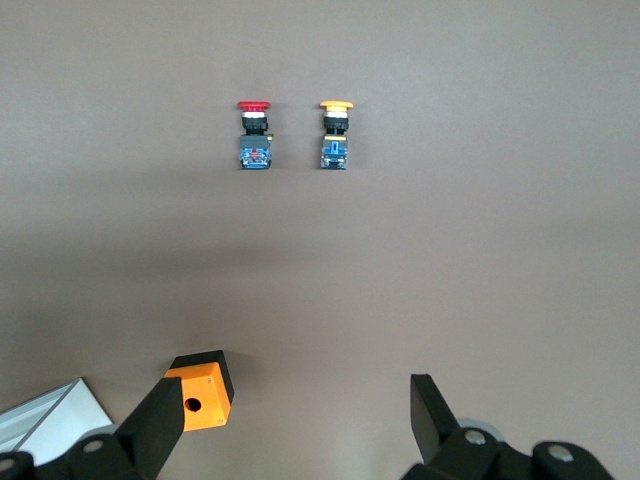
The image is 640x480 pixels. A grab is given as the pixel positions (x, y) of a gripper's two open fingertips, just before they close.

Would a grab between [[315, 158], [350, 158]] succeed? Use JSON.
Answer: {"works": true}

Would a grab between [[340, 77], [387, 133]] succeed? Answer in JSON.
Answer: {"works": false, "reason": "slips"}

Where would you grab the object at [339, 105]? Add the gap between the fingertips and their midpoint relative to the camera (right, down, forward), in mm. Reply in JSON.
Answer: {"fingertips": [[314, 135], [355, 136]], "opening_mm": 50, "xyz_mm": [15, -128, 469]}

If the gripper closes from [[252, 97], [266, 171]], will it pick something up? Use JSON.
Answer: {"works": true}

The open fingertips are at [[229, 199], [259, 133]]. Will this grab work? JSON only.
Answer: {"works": false, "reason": "finger_hits_object"}

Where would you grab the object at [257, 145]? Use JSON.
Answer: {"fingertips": [[234, 135], [281, 136]]}

